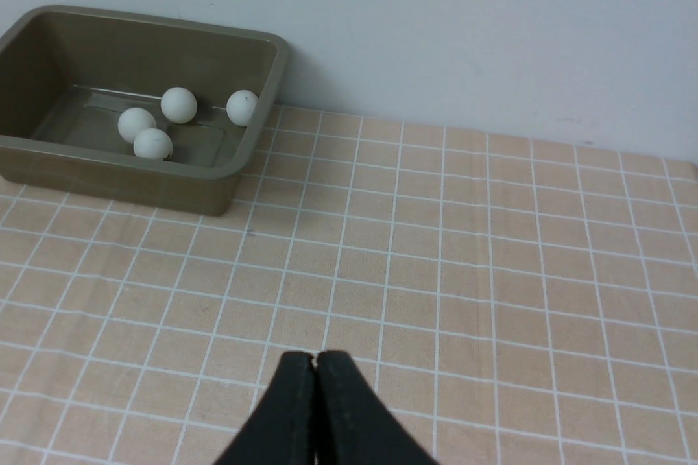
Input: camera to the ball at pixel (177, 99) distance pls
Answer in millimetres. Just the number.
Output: 649
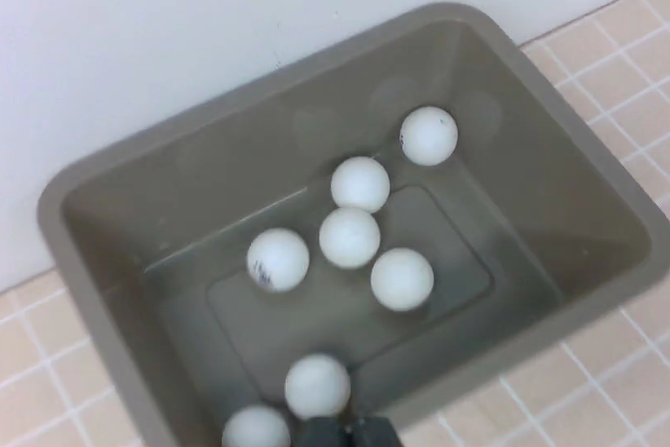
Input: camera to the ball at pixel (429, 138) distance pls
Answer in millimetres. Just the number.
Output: 496
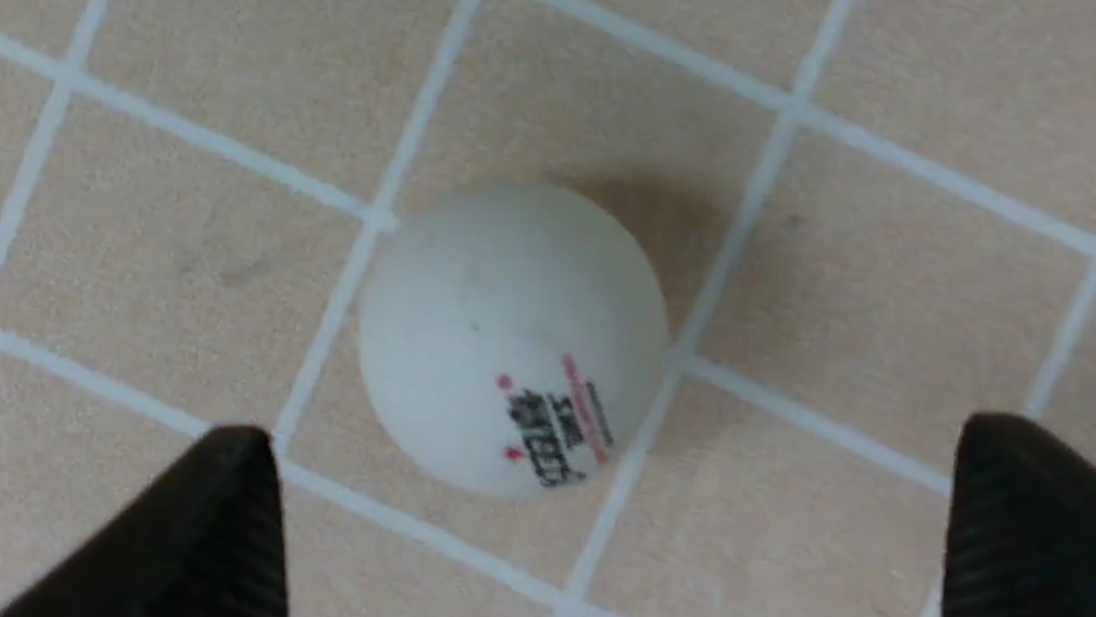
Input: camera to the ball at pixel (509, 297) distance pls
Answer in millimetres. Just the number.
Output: 170
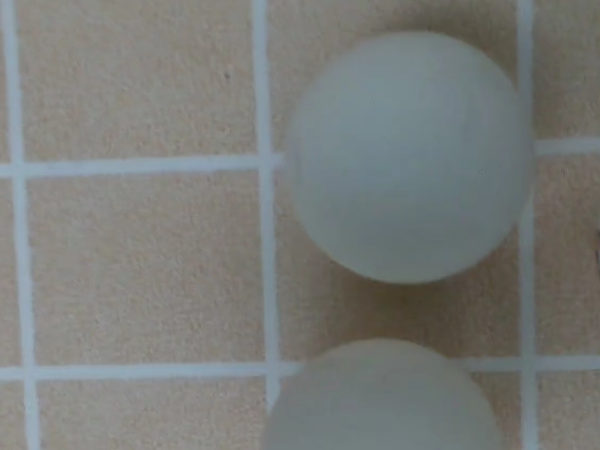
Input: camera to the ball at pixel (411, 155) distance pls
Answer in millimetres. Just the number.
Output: 143
